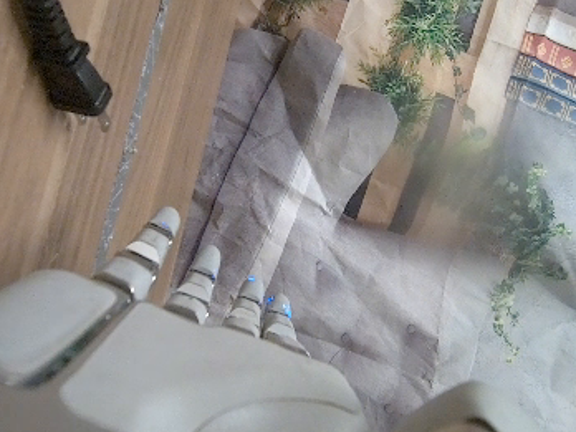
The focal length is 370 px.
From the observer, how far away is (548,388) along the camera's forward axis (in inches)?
21.89

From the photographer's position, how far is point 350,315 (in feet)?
1.747

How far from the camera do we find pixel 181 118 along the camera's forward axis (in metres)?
0.376

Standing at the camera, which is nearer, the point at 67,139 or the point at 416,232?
the point at 67,139

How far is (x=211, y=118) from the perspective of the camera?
50.9cm

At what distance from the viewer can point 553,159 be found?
56.3cm

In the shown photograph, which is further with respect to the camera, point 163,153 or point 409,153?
point 409,153

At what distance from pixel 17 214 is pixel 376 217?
47.4 cm

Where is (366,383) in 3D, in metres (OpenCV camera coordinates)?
(0.110, 0.219, 0.518)

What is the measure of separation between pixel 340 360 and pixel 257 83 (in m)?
0.391

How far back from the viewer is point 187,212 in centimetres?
49.9

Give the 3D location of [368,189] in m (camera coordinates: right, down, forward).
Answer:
(0.118, -0.035, 0.559)

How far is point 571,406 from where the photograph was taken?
557 mm

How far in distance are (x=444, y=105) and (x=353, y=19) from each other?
17.2cm

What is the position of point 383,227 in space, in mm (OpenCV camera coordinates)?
(142, 17, 564)

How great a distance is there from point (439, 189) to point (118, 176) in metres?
0.444

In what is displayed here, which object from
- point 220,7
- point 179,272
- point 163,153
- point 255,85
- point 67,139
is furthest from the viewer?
point 255,85

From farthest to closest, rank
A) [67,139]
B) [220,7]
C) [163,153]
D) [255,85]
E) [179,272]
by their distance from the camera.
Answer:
[255,85] > [179,272] > [220,7] > [163,153] > [67,139]

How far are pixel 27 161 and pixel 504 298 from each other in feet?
2.038

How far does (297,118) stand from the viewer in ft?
1.842

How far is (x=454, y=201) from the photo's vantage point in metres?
0.549

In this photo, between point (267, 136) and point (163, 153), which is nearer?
point (163, 153)

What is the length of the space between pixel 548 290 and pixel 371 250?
0.268 m
